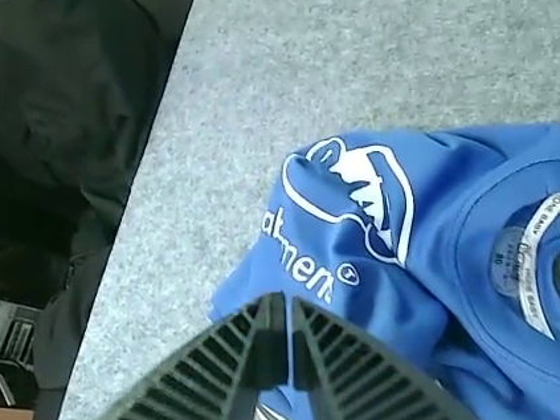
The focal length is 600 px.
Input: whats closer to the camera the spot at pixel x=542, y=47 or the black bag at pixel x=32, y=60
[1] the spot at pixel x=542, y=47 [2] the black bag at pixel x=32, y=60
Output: 1
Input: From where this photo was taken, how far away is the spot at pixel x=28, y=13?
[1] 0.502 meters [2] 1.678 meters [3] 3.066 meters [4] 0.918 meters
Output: 1
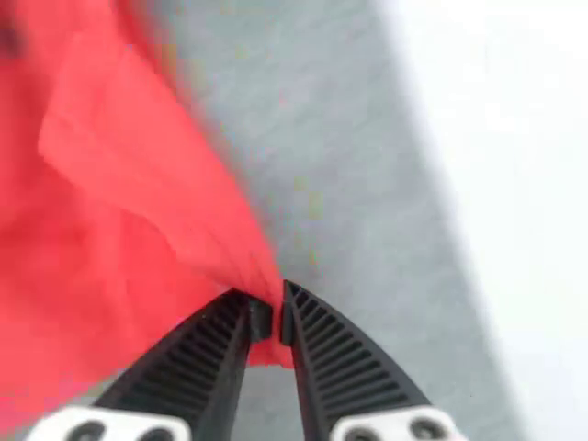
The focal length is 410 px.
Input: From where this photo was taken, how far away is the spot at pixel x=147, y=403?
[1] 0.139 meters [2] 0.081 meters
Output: 2
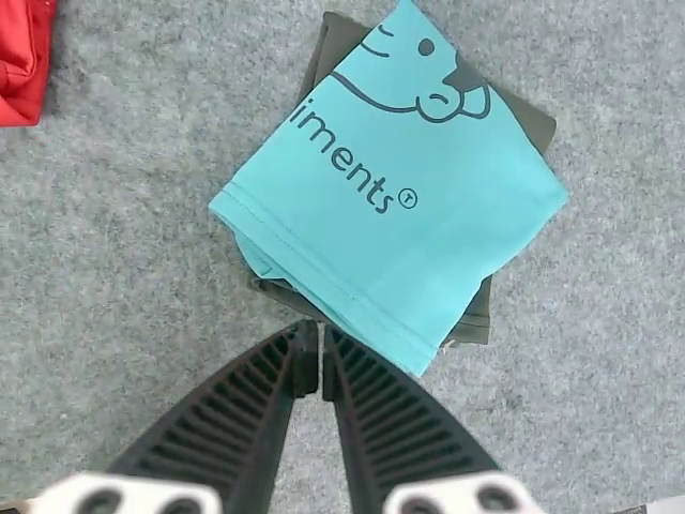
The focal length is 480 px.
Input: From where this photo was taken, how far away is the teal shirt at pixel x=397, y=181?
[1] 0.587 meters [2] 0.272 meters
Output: 2
